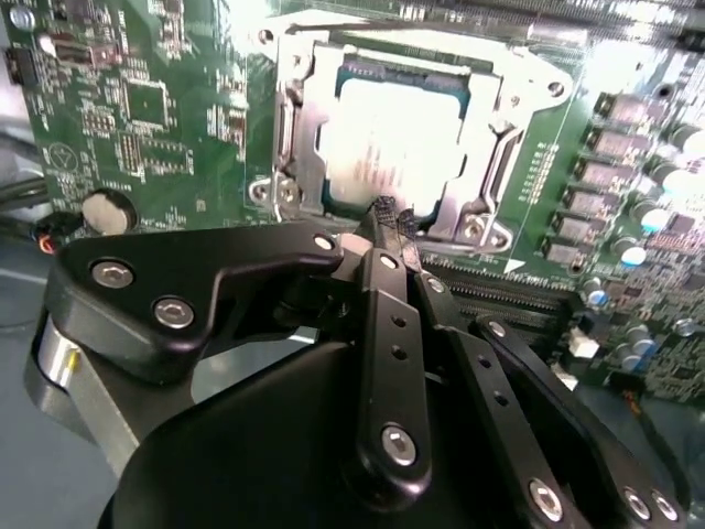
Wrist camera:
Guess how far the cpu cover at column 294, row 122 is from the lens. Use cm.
15.0 centimetres.

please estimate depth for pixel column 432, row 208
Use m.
0.157 metres.

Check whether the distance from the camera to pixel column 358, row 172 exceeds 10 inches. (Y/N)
N.

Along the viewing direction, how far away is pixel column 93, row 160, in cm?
17.7 centimetres.

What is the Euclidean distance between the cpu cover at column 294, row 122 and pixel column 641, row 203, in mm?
122 millimetres.

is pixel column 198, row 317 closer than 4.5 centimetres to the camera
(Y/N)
N.

